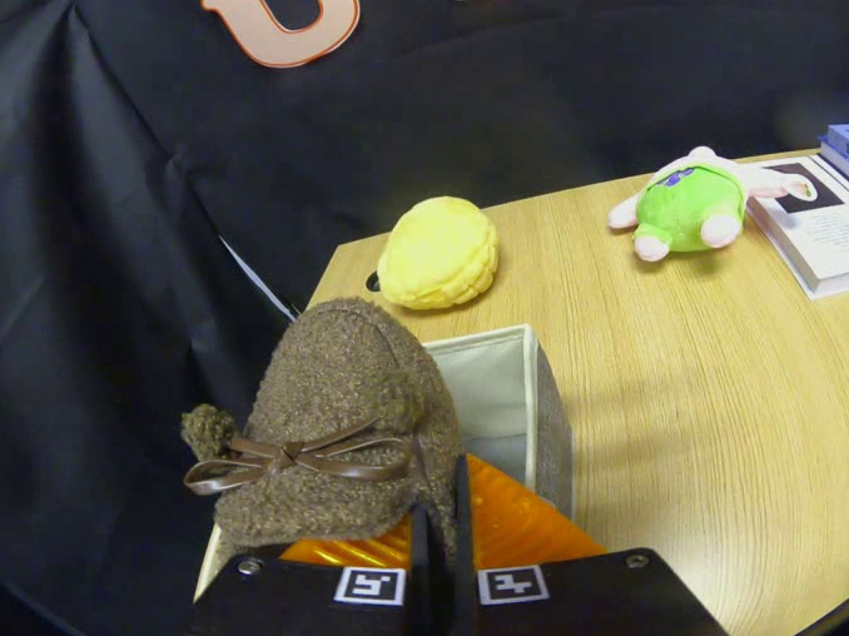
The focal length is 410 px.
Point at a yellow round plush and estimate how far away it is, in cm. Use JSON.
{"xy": [440, 256], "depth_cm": 47.2}
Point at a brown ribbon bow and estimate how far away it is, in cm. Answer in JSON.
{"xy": [312, 452], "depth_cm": 11.6}
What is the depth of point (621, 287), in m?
0.455
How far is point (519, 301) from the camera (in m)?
0.504
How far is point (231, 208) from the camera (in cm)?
85.6
